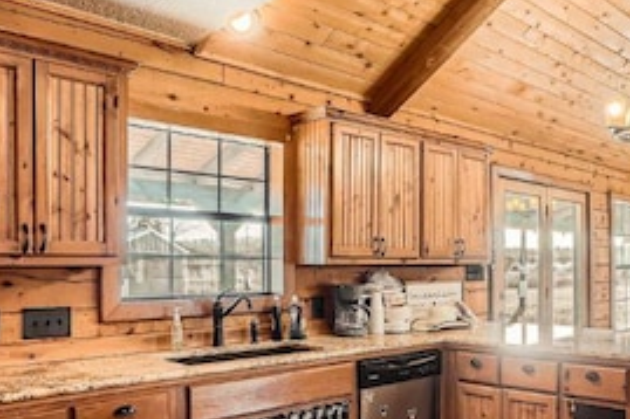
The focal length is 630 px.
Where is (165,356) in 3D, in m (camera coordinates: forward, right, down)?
(3.01, -0.65, 0.68)

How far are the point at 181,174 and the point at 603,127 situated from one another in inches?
151

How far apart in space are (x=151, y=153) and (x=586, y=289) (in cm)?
434

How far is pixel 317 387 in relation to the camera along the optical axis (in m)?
2.93

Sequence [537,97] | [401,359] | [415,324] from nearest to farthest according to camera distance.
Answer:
[401,359], [415,324], [537,97]

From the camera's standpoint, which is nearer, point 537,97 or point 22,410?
point 22,410

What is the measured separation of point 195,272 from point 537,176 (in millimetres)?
3252

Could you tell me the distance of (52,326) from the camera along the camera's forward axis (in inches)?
116

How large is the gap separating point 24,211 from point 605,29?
12.0 ft

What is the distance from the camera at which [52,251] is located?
2.70 metres

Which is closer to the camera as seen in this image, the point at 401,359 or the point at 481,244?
the point at 401,359

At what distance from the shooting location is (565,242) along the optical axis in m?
5.76

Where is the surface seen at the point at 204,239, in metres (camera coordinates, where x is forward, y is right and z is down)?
(3.55, -0.55, 0.18)

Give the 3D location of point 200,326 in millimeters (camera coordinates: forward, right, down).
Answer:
(3370, -552, 611)

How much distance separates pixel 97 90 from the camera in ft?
9.39

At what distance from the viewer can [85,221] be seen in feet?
9.13

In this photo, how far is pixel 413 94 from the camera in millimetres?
4088

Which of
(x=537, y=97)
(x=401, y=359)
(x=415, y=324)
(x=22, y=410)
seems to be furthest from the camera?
(x=537, y=97)

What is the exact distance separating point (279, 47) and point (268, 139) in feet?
1.64

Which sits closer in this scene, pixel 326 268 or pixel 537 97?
pixel 326 268

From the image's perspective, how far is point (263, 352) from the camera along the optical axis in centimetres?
316

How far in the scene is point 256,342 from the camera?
3444 mm

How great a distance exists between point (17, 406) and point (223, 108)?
1.85 metres
